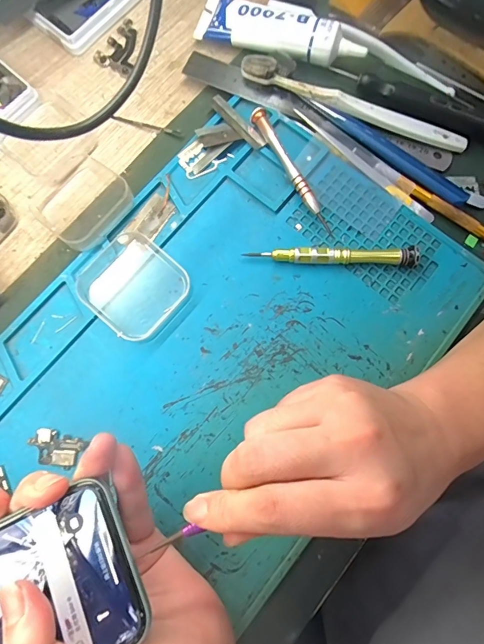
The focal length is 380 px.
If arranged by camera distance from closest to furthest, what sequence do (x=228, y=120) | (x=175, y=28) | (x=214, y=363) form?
(x=214, y=363)
(x=228, y=120)
(x=175, y=28)

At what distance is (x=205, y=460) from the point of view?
253 millimetres

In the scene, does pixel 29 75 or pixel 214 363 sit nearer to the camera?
pixel 214 363

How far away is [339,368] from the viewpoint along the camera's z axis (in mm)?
267

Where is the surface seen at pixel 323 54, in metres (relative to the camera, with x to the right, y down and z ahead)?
(0.064, -0.210, 0.294)

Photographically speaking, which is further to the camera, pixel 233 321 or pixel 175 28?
pixel 175 28

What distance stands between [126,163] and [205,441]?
0.22 m

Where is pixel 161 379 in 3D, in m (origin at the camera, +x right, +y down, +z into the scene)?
(-0.057, 0.040, 0.264)

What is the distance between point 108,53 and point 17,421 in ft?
0.99

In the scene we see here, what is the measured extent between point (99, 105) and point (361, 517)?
34.6 cm

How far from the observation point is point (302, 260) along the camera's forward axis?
0.890 ft

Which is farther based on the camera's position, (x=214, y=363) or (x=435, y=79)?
(x=435, y=79)

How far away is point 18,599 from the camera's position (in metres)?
0.15

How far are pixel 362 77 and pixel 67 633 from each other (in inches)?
15.66

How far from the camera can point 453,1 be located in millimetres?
332

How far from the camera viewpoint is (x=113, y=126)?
0.999 ft

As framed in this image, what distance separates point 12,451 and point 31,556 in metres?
0.10

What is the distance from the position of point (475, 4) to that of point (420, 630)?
0.51 m

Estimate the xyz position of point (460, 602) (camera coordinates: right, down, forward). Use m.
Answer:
(0.150, 0.192, 0.257)

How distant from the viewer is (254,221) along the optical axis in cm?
28.7

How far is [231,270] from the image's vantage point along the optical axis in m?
0.28

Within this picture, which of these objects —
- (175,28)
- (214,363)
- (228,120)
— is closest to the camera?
(214,363)

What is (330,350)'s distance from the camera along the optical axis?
0.883 ft
